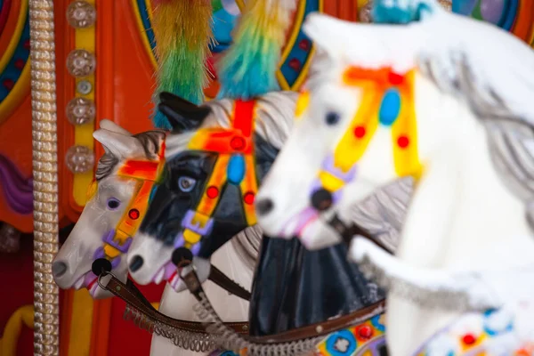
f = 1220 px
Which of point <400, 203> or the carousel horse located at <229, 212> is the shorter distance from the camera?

Of point <400, 203> and the carousel horse located at <229, 212>, nearest the camera position is point <400, 203>.

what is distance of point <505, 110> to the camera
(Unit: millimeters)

The range from the camera to point <505, 110> is 1584 millimeters.

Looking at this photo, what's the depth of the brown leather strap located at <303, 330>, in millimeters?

The distance from the camera to the brown leather strap located at <303, 330> is 1901 millimeters.

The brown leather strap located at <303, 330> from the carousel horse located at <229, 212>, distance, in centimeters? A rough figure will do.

The real-world distance between the brown leather strap located at <303, 330> and the carousel horse located at <229, 212> is approximately 28 centimeters.

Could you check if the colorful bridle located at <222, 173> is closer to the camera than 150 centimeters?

Nope.

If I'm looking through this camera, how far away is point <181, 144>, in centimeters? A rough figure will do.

From where the picture was taken, point <181, 144> is about 208 centimeters away.

